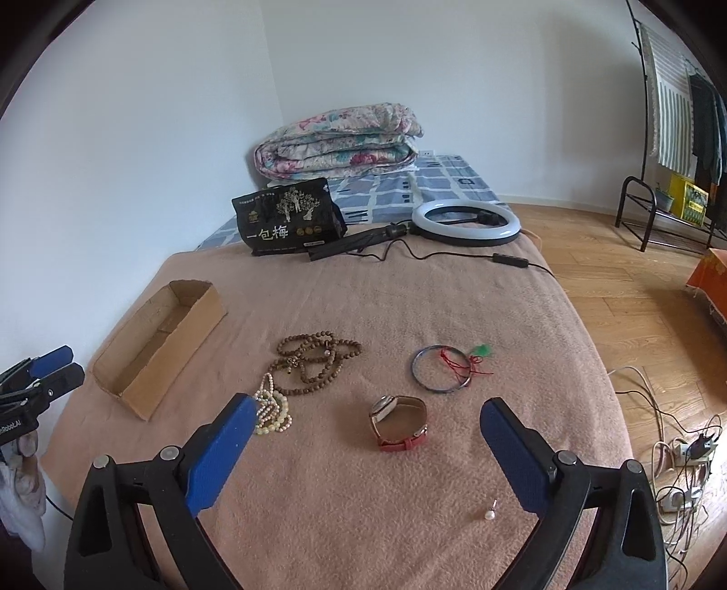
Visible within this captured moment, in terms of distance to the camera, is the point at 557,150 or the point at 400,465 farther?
the point at 557,150

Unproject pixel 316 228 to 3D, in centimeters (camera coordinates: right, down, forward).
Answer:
(-10.0, -17.6, 54.7)

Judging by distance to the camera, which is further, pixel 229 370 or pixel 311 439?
pixel 229 370

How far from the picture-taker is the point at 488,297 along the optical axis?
0.396 metres

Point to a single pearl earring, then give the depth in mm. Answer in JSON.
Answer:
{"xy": [490, 513], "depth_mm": 180}

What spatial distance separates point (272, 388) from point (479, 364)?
0.250m

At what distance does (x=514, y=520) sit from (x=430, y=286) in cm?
35.1

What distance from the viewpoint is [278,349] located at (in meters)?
0.371

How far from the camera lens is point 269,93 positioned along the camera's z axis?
3.768ft

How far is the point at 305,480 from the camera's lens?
0.765 ft

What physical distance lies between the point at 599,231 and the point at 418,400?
170.1cm

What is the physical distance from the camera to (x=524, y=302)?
0.374m

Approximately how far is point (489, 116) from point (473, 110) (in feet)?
0.332

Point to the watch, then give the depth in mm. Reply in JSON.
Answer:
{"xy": [400, 422], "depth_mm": 268}

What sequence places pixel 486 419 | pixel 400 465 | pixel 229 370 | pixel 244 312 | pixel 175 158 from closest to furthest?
pixel 486 419 → pixel 400 465 → pixel 229 370 → pixel 244 312 → pixel 175 158

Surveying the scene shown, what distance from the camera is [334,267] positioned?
52.3 centimetres

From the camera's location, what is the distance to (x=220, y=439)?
0.080 meters

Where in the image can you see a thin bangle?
(441, 368)

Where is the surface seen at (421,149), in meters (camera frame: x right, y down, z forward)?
(0.329, -0.973, 1.408)

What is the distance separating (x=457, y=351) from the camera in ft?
1.072
